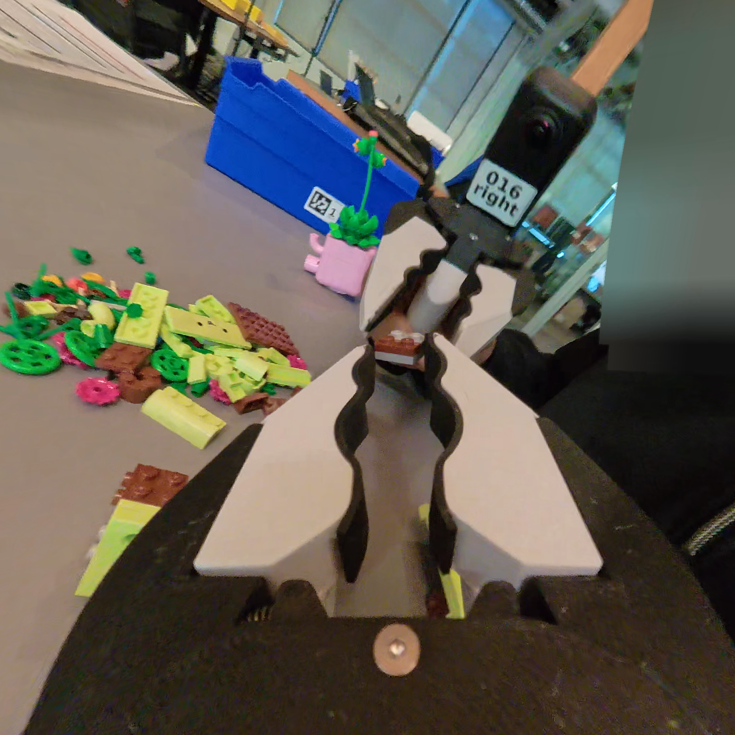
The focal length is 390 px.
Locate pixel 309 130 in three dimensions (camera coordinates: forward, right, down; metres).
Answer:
(0.439, -0.058, -0.254)

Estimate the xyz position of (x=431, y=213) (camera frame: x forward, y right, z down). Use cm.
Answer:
(23.7, 4.0, -9.2)

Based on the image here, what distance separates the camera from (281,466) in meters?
0.083

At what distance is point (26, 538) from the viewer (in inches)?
5.20

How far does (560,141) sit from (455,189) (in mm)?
2442

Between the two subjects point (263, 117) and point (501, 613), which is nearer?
point (501, 613)

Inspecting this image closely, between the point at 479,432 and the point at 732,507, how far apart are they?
6.62 inches

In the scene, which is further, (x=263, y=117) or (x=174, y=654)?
(x=263, y=117)

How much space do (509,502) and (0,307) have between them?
22.9 cm

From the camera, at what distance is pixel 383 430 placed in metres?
0.277

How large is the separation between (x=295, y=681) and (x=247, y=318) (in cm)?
23.4

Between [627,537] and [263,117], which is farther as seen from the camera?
[263,117]

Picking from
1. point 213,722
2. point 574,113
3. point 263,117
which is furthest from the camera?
point 263,117

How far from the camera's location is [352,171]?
46.6 centimetres

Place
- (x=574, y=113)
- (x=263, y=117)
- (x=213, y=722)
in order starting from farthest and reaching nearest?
(x=263, y=117) → (x=574, y=113) → (x=213, y=722)

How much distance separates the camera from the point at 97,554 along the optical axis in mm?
118

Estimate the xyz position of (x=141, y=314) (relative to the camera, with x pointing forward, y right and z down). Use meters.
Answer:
(0.212, -0.113, -0.026)

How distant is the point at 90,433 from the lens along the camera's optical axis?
168mm

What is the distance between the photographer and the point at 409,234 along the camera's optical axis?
0.674ft

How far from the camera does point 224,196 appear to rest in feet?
1.398

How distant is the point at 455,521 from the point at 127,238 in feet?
0.972

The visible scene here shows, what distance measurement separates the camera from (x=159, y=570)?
0.214ft

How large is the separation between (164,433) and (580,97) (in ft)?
0.864
